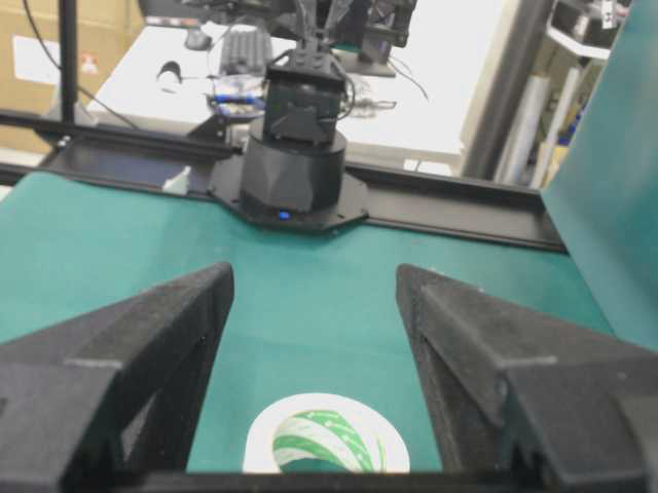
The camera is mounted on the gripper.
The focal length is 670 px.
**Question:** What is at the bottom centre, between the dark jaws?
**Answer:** A round white plate or dish with a green-and-white striped object on it

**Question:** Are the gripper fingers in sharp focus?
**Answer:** No, the gripper fingers look blurry, especially toward the bottom corners.

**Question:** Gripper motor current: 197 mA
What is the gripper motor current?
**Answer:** The gripper motor current is 197 mA.

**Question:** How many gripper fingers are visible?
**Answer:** Two fingers

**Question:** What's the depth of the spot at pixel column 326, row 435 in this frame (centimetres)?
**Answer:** Close to 46.3 cm.

